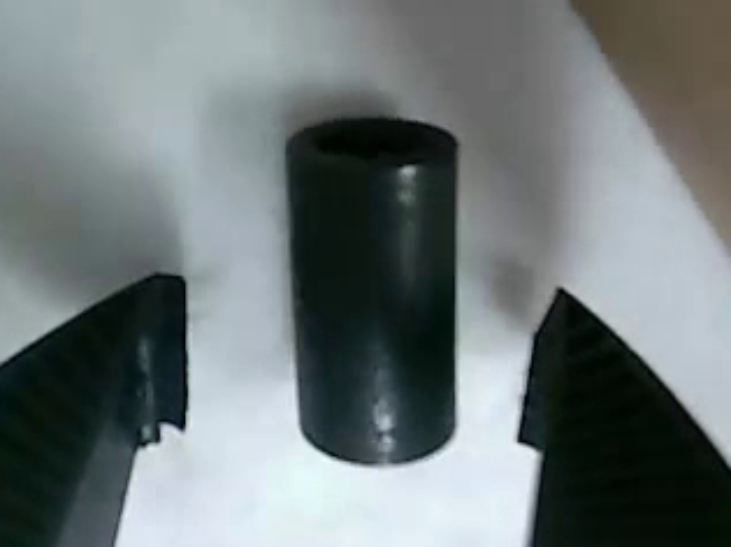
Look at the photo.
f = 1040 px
Quick check: how far is the surface at (103, 258) from the sleeve @ (370, 286), in cm? A rough figure will do. Best guess: 3 cm.
What's the depth to the sleeve @ (370, 286), in cm? A rough figure will do. It's about 11 cm away.
In this picture, how far from the camera is the surface at (676, 219), in cm? A rough figure will do. Its depth is about 13 cm.
how far apart the surface at (119, 369) and the surface at (367, 10)
(in cm) A rough figure will do. Roughly 5 cm in a straight line.
Report the depth value at the surface at (664, 462). (in cm) A rough figure will do. Roughly 10 cm.
